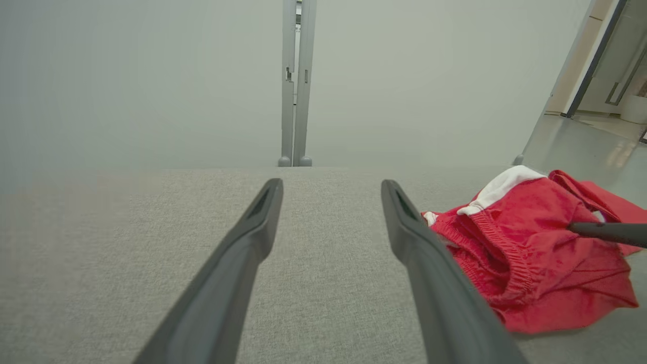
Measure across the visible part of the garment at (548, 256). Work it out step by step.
Actual size ≈ 16.3 cm
Edges: (505, 171), (584, 326)
Apparent size = sqrt((584 - 505)^2 + (326 - 171)^2) = 174 px
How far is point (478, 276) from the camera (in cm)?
23.8
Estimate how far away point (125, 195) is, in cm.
32.7
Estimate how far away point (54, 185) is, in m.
0.342
